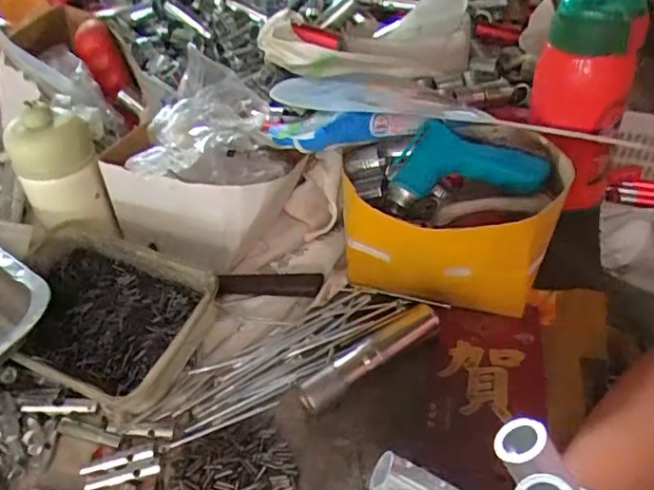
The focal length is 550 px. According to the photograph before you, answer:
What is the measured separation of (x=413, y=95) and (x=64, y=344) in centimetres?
40.8

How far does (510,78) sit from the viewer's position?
2.224ft

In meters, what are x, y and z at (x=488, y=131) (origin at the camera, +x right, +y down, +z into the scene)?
(0.141, -0.099, 0.482)

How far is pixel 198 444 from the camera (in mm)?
391

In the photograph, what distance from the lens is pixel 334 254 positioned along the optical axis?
0.52 metres

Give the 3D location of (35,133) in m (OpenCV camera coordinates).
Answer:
(-0.243, -0.093, 0.461)

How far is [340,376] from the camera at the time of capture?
40.3cm

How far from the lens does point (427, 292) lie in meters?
0.46

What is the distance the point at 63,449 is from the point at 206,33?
528 millimetres

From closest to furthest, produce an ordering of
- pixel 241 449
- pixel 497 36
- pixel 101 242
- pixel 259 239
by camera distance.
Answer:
1. pixel 241 449
2. pixel 101 242
3. pixel 259 239
4. pixel 497 36

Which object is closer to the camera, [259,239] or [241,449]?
[241,449]

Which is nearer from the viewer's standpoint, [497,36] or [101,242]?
[101,242]

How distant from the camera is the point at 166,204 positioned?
483mm

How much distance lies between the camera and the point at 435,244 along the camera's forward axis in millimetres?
410

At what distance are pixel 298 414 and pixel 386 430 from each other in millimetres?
66

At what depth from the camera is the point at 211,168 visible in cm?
46.5

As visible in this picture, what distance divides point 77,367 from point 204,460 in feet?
0.41

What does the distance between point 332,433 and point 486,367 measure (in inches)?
5.01

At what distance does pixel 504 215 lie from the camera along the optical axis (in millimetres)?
461

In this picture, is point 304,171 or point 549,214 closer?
point 549,214

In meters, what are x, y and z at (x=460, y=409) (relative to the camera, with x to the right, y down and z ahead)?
(0.097, 0.119, 0.399)

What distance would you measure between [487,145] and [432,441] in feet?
0.78

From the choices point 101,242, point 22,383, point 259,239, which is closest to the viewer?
point 22,383
